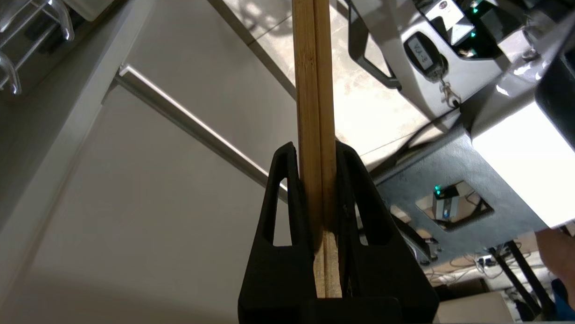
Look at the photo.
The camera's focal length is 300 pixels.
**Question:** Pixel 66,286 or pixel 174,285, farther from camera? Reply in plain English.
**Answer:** Pixel 174,285 is further away.

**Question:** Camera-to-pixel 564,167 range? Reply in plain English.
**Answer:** 23.8cm from the camera.

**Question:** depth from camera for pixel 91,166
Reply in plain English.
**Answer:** Roughly 28.6cm.

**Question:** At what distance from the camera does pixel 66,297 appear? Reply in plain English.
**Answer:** I'd estimate 22.0cm.

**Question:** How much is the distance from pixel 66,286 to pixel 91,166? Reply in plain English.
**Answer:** Roughly 11.1cm in a straight line.

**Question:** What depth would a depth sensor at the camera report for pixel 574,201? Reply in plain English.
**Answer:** I'd say 25.3cm.

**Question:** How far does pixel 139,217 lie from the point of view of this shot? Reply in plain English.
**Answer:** Close to 29.5cm.

